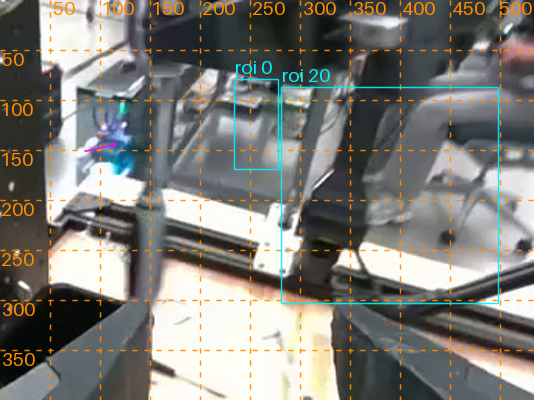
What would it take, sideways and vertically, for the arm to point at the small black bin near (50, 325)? 114 mm to the left, then 120 mm down
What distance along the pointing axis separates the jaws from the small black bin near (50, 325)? around 207 mm
